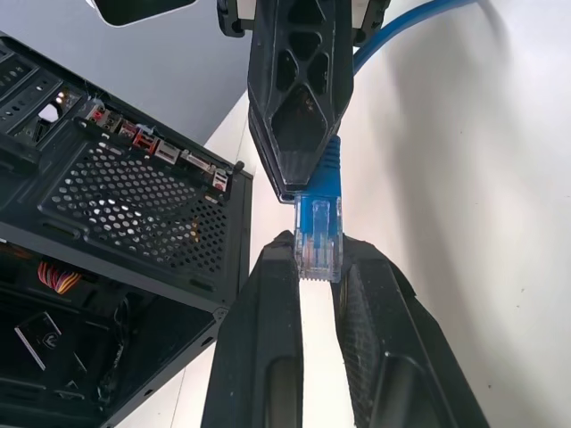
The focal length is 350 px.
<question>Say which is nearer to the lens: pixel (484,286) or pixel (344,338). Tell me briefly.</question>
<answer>Between pixel (344,338) and pixel (484,286), the nearer to the camera turns out to be pixel (344,338).</answer>
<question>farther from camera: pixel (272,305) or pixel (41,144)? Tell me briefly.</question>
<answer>Given pixel (272,305) and pixel (41,144), the farther one from the lens is pixel (41,144).</answer>
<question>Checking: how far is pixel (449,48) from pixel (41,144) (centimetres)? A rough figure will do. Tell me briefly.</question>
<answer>Measured point to point, pixel (449,48) and pixel (41,144) are 29 centimetres apart.</answer>
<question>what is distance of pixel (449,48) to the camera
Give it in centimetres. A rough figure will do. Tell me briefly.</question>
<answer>Pixel (449,48) appears at a camera distance of 21 centimetres.</answer>
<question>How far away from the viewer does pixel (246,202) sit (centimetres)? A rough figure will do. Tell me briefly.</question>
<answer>Along the camera's viewing axis, pixel (246,202) is 37 centimetres out.</answer>
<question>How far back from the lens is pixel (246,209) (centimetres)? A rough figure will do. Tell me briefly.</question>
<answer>The z-distance from the camera to pixel (246,209) is 36 centimetres.</answer>
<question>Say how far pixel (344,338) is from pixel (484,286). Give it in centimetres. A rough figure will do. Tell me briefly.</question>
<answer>A straight line from pixel (344,338) to pixel (484,286) would be 8 centimetres long.</answer>
